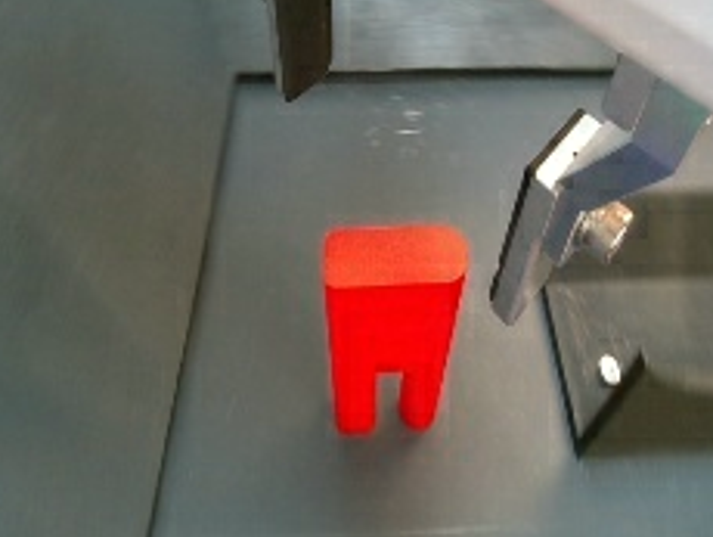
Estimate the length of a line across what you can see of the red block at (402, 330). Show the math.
Real span ≈ 4.7 cm
Endpoints: (330, 330), (451, 330)
Apparent span = 451 - 330 = 121 px
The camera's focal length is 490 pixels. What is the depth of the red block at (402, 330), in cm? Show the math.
Distance from the camera = focal length * real span / apparent span = 490 * 4.7 / 121 = 19.0 cm
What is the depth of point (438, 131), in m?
0.35
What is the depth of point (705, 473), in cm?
24.1
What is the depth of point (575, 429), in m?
0.25
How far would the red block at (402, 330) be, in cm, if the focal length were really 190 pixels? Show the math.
Distance from the camera = focal length * real span / apparent span = 190 * 4.7 / 121 = 7.4 cm
